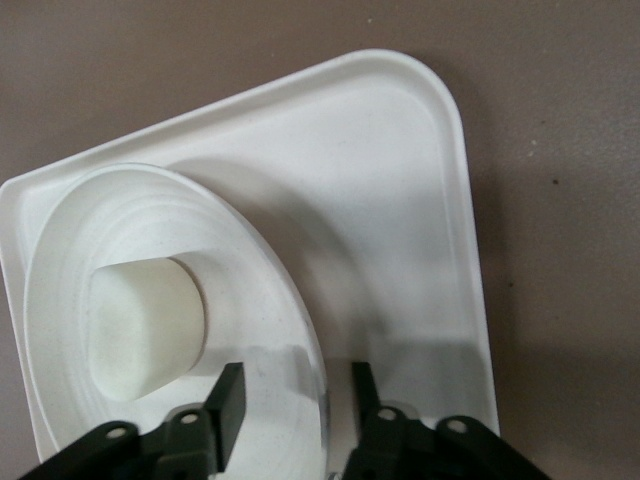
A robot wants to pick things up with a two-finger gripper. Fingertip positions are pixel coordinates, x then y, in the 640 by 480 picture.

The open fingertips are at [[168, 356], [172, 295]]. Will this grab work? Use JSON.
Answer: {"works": false, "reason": "too_narrow"}

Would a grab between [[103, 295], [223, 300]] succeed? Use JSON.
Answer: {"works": true}

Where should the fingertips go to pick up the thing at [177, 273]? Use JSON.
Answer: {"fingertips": [[158, 400], [160, 236]]}

